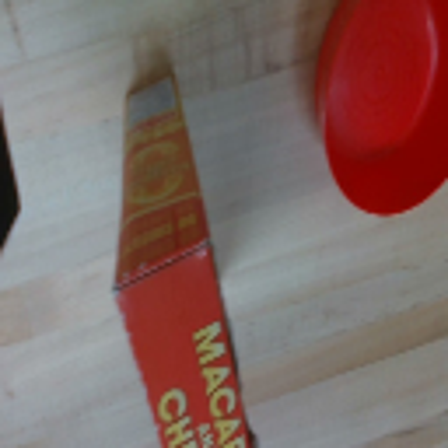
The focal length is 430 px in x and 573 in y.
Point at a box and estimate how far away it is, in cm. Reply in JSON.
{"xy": [169, 302], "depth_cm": 15.1}
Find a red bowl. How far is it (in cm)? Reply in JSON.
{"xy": [383, 68], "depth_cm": 32.9}
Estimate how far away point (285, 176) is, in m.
0.329
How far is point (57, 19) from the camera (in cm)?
26.3
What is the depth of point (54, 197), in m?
0.291
